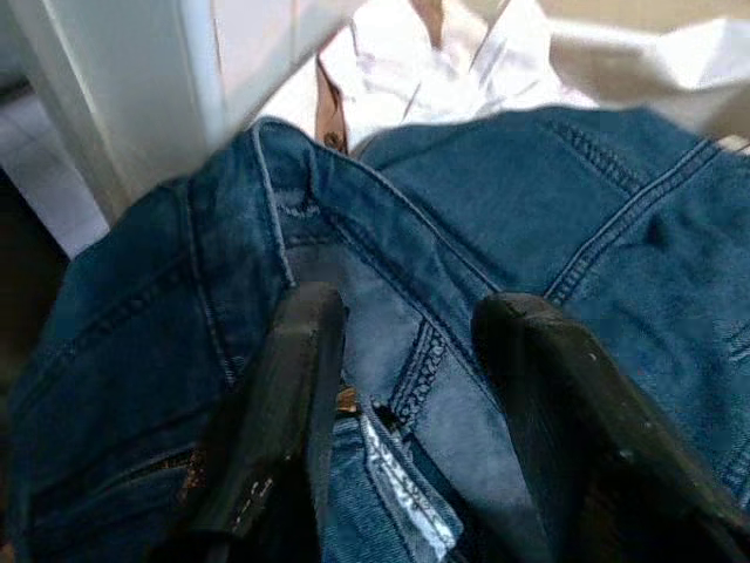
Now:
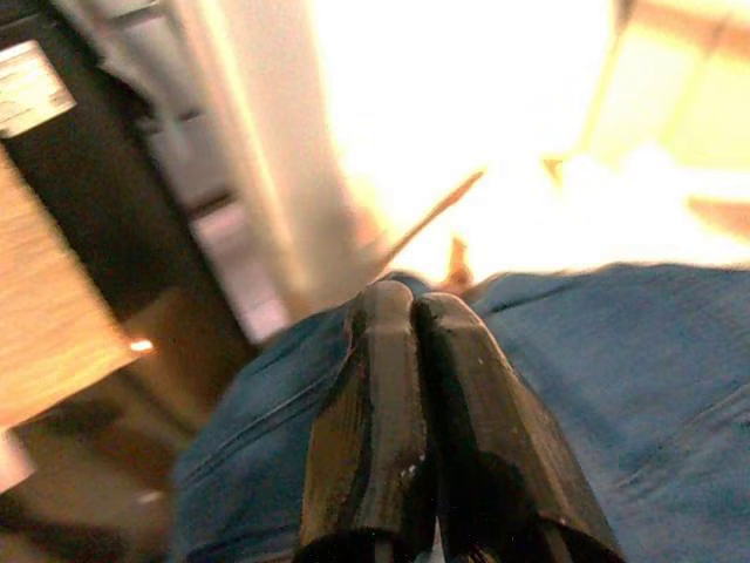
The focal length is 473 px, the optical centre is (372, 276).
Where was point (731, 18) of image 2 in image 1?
out of view
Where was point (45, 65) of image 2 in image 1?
out of view
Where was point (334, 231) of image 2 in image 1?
[179, 92]
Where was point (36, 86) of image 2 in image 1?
out of view
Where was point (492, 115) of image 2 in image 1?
out of view
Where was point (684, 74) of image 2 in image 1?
out of view
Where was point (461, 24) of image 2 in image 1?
out of view
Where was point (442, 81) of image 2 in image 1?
out of view
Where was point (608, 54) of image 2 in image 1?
out of view
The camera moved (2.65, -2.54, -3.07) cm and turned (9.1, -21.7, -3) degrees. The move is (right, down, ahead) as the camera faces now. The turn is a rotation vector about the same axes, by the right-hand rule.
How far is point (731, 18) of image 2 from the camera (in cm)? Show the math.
Match in image 1: out of view, so can't triangulate
Depth ≈ 24.1 cm
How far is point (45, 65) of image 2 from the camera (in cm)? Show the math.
Match in image 1: out of view, so can't triangulate
Depth ≈ 30.2 cm
